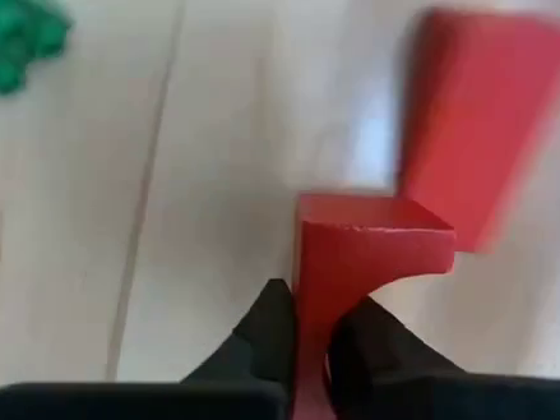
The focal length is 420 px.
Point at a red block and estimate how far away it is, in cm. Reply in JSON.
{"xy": [498, 61], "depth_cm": 9.1}
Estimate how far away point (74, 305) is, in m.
0.13
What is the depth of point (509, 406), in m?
0.04
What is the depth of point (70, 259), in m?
0.13
